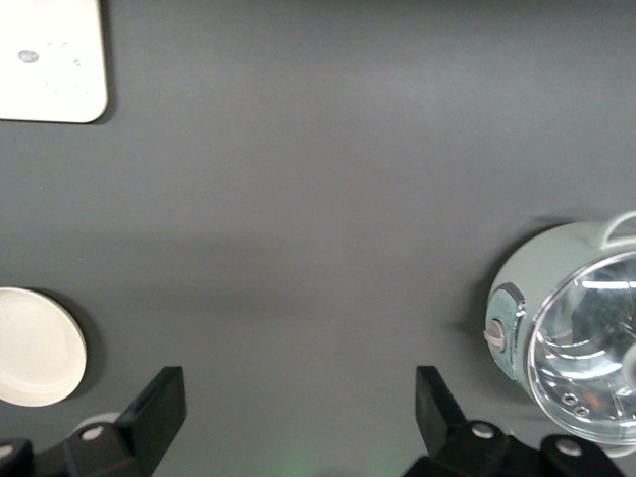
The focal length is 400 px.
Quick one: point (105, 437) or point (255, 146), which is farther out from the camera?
point (255, 146)
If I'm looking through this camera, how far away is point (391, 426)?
62.6 cm
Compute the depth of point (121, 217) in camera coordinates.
55.9 cm
